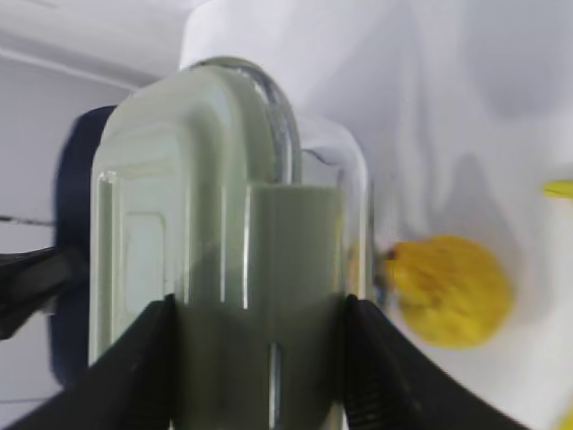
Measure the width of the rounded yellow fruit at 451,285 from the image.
6.9 cm.
